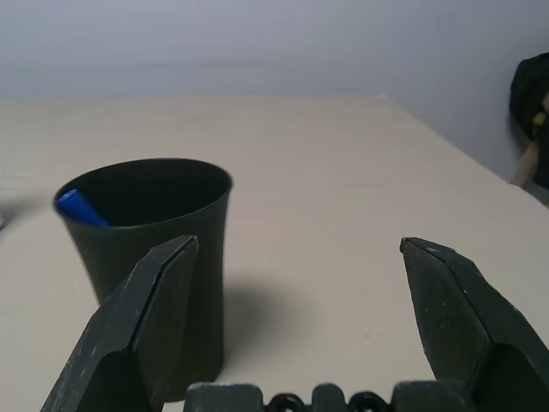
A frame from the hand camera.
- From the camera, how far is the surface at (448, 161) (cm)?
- about 57.9cm
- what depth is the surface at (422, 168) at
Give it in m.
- about 0.551m
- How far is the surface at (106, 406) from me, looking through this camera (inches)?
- about 2.8in
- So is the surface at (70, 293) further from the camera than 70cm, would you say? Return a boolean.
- false
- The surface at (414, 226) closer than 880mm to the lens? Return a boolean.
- true
